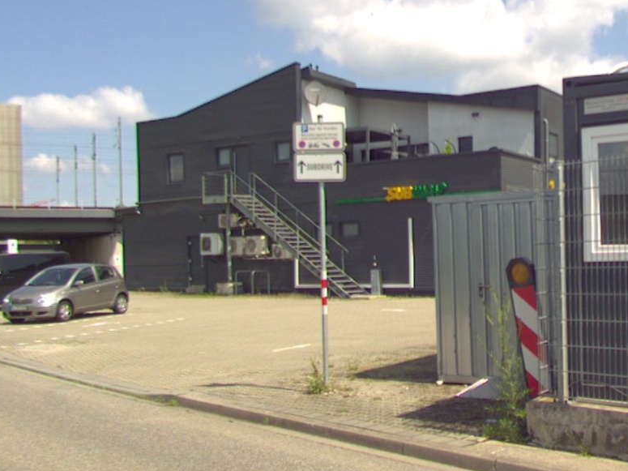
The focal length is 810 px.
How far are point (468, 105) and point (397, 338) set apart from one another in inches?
637

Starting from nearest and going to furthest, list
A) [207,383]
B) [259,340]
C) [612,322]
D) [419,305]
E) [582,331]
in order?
[612,322] → [582,331] → [207,383] → [259,340] → [419,305]

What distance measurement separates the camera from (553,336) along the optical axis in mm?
6569

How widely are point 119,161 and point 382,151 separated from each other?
164 feet

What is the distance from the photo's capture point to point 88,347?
58.5 ft

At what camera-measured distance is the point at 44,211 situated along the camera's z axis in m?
78.0

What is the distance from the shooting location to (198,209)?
1386 inches

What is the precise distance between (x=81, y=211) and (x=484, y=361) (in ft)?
241

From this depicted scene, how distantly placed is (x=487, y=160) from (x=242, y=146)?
1120cm

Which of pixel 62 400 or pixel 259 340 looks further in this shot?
pixel 259 340

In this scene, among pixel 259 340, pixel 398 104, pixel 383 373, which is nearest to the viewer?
pixel 383 373

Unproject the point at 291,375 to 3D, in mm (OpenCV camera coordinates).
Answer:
(-292, 1937, 11699)

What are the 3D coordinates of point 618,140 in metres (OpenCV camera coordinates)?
(2.40, -0.74, 6.11)

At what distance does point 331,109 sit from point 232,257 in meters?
7.09

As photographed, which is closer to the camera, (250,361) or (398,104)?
(250,361)

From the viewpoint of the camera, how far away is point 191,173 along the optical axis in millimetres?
35502

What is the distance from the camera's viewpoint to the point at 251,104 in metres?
33.5

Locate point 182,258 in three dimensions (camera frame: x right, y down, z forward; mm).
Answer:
(-5367, 939, 35871)

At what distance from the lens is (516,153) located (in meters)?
29.3

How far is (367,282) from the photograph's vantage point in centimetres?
2967

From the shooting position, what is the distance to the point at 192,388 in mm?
11249

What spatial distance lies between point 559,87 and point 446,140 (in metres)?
25.1

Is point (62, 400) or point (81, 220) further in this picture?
point (81, 220)
